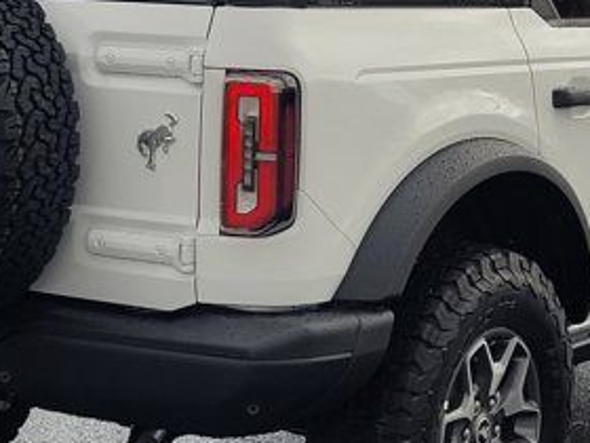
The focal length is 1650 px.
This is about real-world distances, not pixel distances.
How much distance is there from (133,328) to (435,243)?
76 cm

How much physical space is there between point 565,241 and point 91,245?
4.26 ft

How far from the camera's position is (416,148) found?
354cm

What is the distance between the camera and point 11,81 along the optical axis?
320 centimetres

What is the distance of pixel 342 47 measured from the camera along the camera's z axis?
3.38m

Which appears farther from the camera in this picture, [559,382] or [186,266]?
[559,382]

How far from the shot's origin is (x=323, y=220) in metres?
3.35

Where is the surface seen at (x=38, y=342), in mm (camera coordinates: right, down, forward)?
(-525, 248, 3423)

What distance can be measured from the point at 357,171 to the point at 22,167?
2.24ft

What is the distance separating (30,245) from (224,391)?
48cm

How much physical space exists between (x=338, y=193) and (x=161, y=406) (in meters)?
0.56

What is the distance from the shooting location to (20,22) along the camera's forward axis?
3.27m

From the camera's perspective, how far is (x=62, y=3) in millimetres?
3478

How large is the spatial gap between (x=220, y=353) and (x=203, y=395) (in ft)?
0.30

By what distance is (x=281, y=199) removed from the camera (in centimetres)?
331

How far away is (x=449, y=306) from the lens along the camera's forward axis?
3.62 meters

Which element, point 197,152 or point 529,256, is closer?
point 197,152

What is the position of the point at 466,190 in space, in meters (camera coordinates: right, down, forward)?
(0.37, -0.07, 3.58)

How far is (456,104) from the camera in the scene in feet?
12.0

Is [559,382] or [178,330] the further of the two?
[559,382]

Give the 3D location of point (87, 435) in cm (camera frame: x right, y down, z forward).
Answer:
(-64, 65, 513)
